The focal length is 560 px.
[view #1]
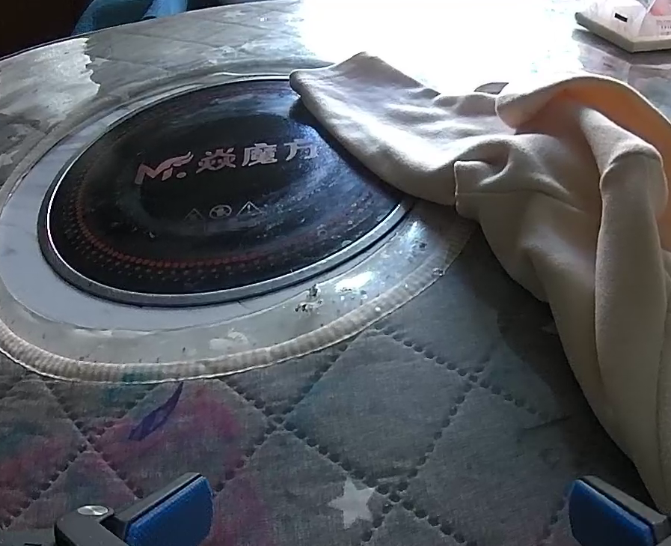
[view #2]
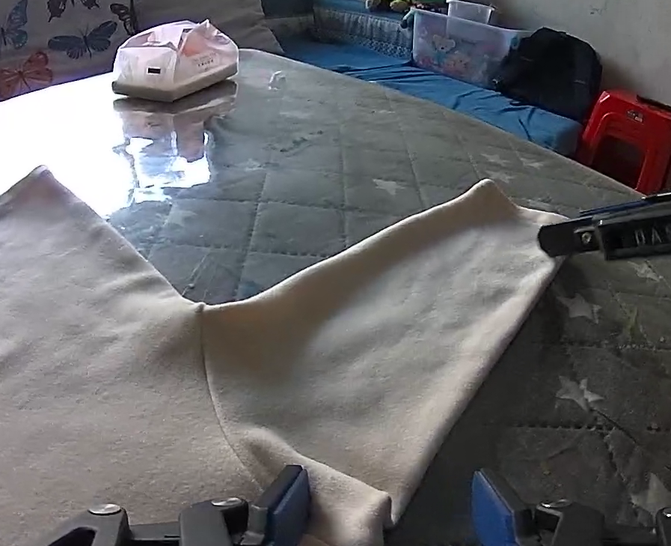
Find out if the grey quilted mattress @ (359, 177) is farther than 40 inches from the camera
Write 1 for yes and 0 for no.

0

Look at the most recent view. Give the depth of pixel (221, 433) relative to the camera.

7.2 inches

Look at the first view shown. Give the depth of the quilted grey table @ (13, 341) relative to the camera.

9.2 inches

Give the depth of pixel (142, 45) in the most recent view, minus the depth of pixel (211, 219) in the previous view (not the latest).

8.3 inches

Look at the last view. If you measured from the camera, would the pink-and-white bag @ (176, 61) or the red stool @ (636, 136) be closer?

the pink-and-white bag

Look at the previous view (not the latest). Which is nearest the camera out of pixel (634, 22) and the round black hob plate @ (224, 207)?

the round black hob plate @ (224, 207)

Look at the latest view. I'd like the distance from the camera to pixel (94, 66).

67.0 inches

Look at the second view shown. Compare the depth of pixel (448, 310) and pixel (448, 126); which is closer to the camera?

pixel (448, 310)

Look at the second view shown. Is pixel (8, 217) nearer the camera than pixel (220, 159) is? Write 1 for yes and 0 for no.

1

